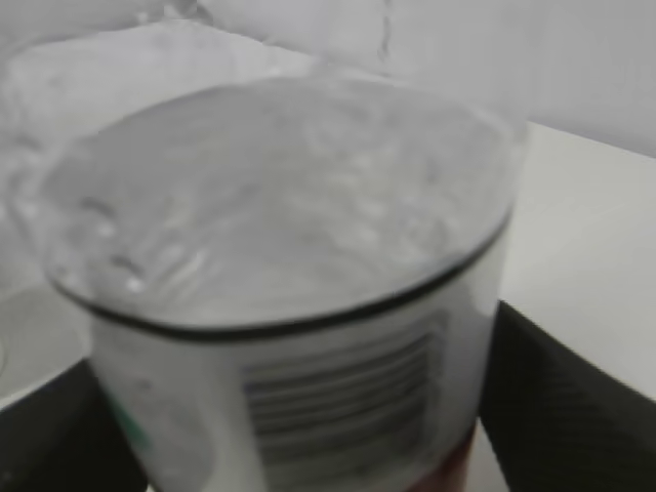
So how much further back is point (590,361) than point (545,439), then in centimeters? Roughly 10.7 centimetres farther from the camera.
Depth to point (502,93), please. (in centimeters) The depth is 39.5 centimetres.
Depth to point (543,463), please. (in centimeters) Maybe 8.6 centimetres.
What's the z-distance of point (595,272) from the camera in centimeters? Roughly 23.4 centimetres.
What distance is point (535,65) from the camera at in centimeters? The depth is 36.6 centimetres.
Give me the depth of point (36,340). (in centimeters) 22.2 centimetres, roughly.
